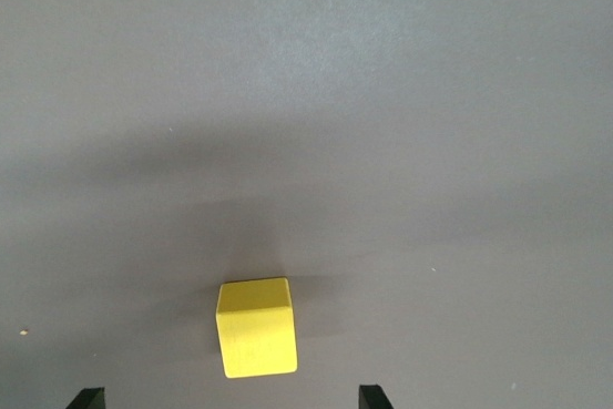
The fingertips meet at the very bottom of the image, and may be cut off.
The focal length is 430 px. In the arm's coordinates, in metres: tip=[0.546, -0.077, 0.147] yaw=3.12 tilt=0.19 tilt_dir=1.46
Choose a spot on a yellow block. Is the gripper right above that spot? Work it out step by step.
Yellow block: at (254, 308)
Where the gripper would land: (247, 256)
Error right in the image ≈ 0.005 m
Error up in the image ≈ -0.021 m
Image right, in the arm's axes = (cos(yaw), sin(yaw)) = (cos(3.12), sin(3.12)) = (-1.000, 0.022)
Image up, in the arm's axes = (-sin(yaw), cos(yaw)) = (-0.022, -1.000)
Move = error right · image right + error up · image up = 0.005 · (-1.000, 0.022) + (-0.021) · (-0.022, -1.000) = (-0.005, 0.021) m
Target = tip + move = (0.546, -0.077) + (-0.005, 0.021) = (0.541, -0.056) m
Length of the move = √((-0.005)² + 0.021²) = 0.022 m
Lined up (within 0.02 m)? 0.022 ≥ 0.02, so no
